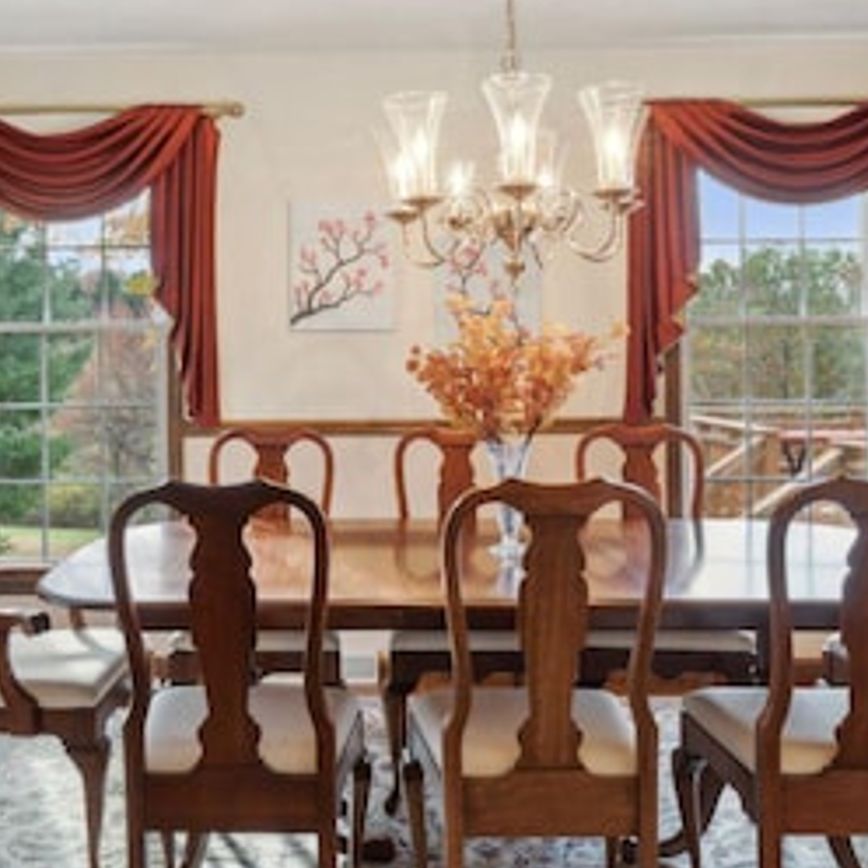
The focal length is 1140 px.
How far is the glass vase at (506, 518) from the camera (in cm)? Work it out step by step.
Endpoints: (507, 435), (507, 564)
True span ~ 32.9 cm
Span in the image = 564 - 435 = 129 px
Distance from the camera = focal length * true span / span in the image = 1140 * 32.9 / 129 = 290.7 cm
